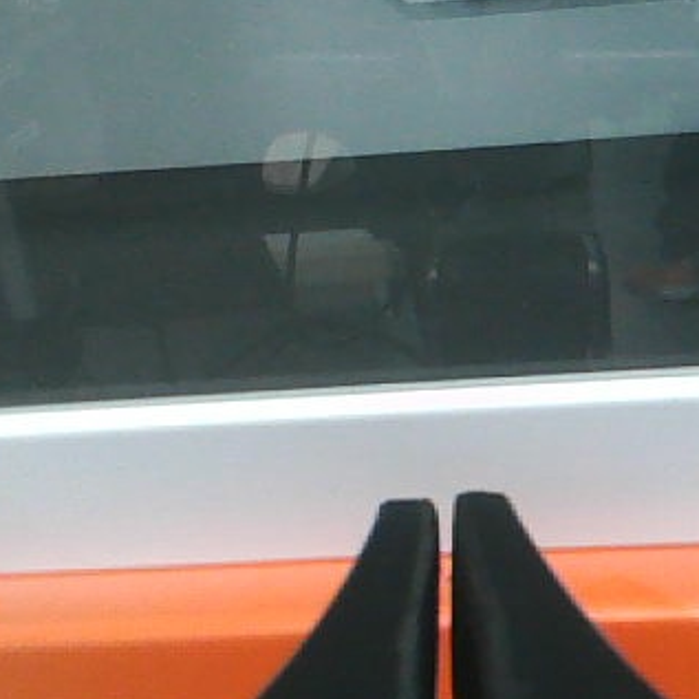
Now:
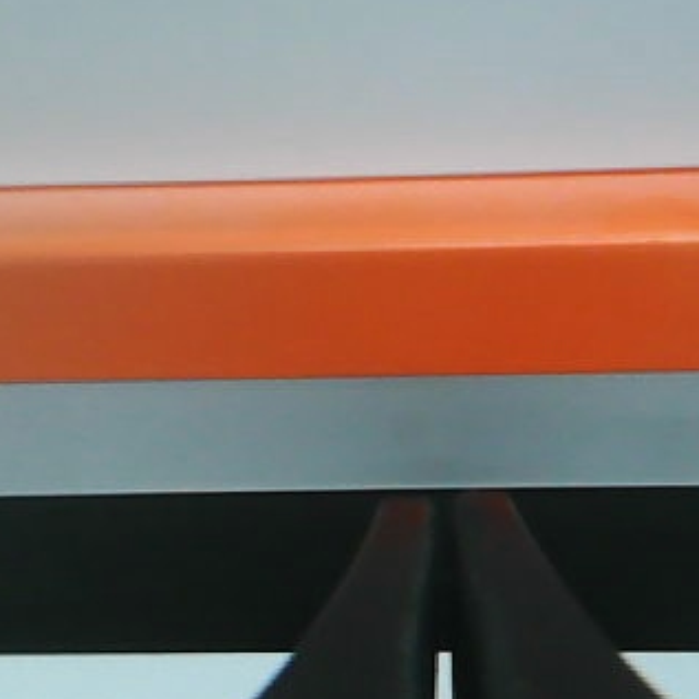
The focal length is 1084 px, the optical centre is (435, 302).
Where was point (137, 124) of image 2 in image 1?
[233, 524]
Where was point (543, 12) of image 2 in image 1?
[517, 450]
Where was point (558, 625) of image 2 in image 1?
on the gripper
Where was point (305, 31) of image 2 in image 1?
[352, 465]
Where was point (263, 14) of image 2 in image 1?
[323, 455]
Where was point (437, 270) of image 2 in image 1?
hidden
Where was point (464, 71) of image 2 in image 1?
[464, 487]
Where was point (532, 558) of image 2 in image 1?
on the gripper
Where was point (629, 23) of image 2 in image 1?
[577, 456]
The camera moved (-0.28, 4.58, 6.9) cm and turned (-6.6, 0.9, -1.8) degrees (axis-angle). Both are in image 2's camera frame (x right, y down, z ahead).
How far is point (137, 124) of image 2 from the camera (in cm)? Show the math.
In image 1: (233, 524)
Lens distortion: small
Corrected for the turn = (233, 524) rotated by (6.6, -0.9, 1.8) degrees = (214, 390)
Shift in y = 390 - 124 = 266 px
Pixels from centre = 390 - 302 = 88 px
Depth = (focal length * move down - pixels from centre * move ahead) / shift = (1084 * 4.58 - 88 * 6.9) / 266 = (4964.72 - 607.2) / 266 = 4357.52 / 266 = 16.4 cm
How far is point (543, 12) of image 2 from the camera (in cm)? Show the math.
In image 1: (517, 450)
Lens distortion: small
Corrected for the turn = (517, 450) rotated by (6.6, -0.9, 1.8) degrees = (497, 326)
Shift in y = 326 - 12 = 314 px
Pixels from centre = 326 - 302 = 24 px
Depth = (focal length * move down - pixels from centre * move ahead) / shift = (1084 * 4.58 - 24 * 6.9) / 314 = (4964.72 - 165.6) / 314 = 4799.12 / 314 = 15.3 cm
